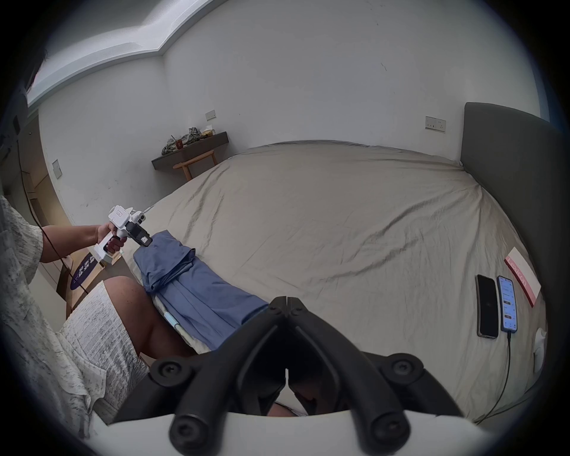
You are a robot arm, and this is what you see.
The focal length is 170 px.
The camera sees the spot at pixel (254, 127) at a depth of 4.8 feet.
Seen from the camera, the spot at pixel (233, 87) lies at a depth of 4.1 feet.
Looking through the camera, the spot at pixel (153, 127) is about 5.0 feet away.
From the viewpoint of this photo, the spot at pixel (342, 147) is 3.6 feet away.
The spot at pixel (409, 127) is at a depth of 2.9 feet.
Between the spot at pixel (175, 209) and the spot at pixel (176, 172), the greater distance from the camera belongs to the spot at pixel (176, 172).
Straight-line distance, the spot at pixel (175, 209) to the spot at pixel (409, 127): 5.3 feet.
